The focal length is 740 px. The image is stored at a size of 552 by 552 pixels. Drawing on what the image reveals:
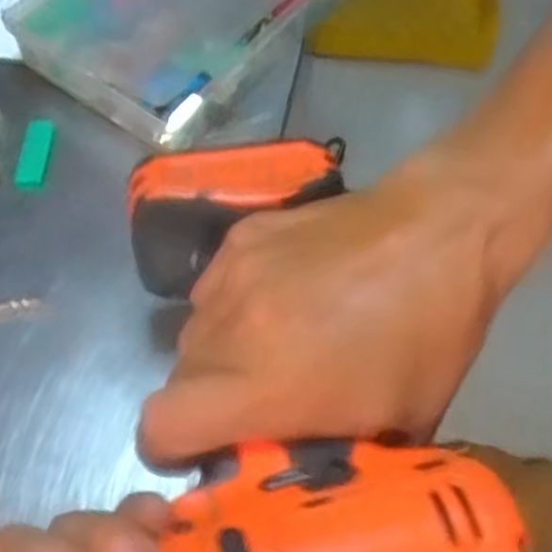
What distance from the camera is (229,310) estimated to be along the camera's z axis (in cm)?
23.8

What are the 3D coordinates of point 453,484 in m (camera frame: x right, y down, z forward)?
(0.053, 0.062, 0.223)

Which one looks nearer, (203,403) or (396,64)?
(203,403)

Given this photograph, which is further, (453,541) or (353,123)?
(353,123)

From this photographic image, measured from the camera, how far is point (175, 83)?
393 mm

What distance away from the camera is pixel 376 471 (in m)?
0.223

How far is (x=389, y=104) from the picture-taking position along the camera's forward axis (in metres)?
1.459

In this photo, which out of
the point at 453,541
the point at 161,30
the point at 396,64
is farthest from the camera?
the point at 396,64

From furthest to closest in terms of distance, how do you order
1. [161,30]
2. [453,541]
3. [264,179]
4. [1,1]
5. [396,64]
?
[396,64], [1,1], [161,30], [264,179], [453,541]

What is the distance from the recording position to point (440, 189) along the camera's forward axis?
252 millimetres

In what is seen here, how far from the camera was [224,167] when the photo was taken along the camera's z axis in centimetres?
28.6

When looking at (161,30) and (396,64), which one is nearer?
(161,30)

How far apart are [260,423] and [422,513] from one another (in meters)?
0.053

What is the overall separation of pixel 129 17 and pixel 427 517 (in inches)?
12.68

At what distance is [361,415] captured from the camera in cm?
22.7

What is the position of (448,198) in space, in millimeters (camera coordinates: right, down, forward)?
(58, -26, 251)

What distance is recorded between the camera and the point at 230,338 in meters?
0.230

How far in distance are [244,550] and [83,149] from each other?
284 mm

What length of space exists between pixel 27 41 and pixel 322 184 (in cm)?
22.9

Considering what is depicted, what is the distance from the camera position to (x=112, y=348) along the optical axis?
1.194ft

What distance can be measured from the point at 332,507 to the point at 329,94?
4.275ft

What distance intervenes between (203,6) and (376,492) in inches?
12.10

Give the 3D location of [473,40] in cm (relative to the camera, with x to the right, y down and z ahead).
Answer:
(42.6, -50.8, 158.8)
